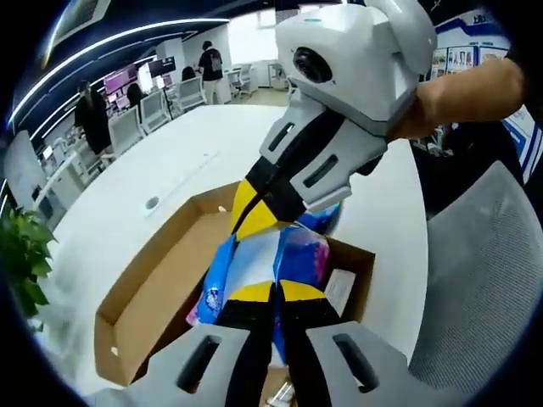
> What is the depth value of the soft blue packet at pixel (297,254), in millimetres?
136
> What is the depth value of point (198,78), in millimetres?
2259
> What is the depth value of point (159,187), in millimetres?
404
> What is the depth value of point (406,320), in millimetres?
167
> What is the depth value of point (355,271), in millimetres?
185
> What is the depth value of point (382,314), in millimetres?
185
